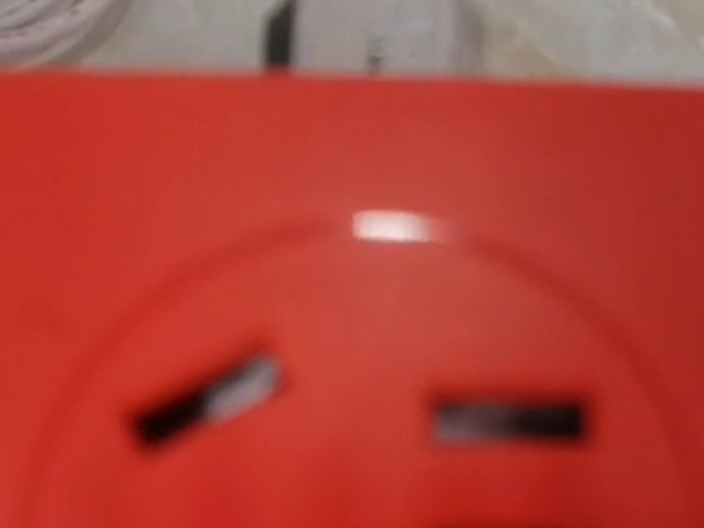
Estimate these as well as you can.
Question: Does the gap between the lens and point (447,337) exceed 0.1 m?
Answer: No.

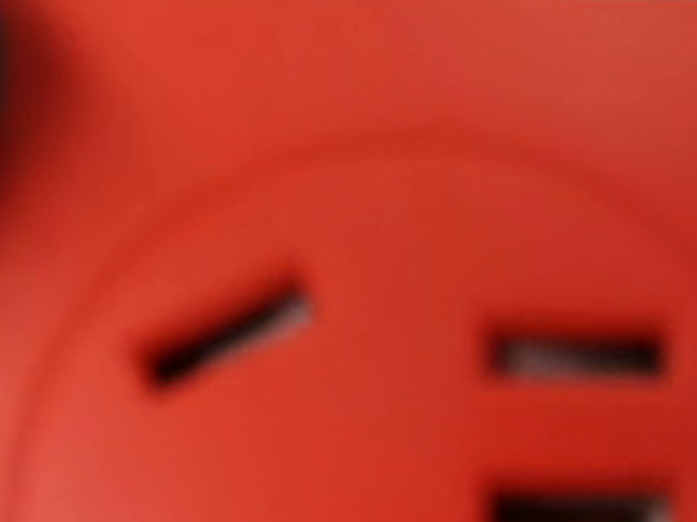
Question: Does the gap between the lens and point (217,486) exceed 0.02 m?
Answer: Yes.

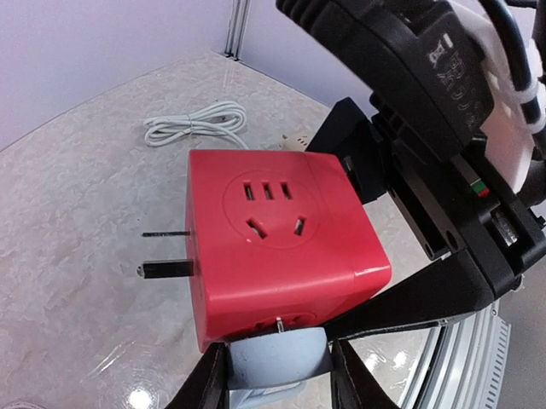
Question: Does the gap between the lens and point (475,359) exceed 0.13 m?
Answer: Yes.

